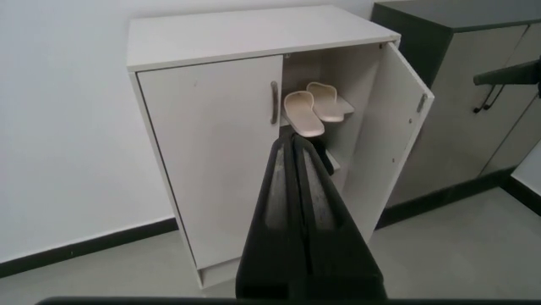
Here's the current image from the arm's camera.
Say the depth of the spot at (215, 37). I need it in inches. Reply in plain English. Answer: Seen from the camera, the spot at (215, 37) lies at a depth of 18.8 in.
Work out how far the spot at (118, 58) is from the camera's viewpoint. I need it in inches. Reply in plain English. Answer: Looking through the camera, the spot at (118, 58) is about 24.2 in away.
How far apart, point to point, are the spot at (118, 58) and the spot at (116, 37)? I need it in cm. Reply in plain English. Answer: Going straight from the spot at (118, 58) to the spot at (116, 37) covers 4.5 cm.
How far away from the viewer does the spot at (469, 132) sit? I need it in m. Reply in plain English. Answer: Relative to the camera, the spot at (469, 132) sits at a depth of 0.852 m.
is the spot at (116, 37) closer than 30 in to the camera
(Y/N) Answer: Y
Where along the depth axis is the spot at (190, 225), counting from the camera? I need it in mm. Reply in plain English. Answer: The spot at (190, 225) appears at a camera distance of 641 mm.
